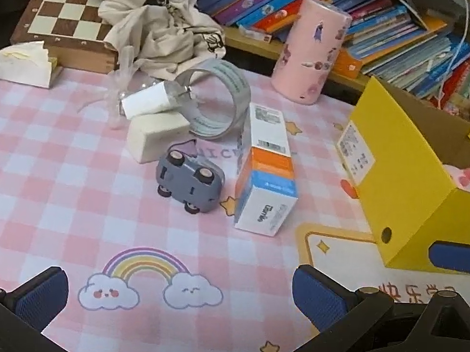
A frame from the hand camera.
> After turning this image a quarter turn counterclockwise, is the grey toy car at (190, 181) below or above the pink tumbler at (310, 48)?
below
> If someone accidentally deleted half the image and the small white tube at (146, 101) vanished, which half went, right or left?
left
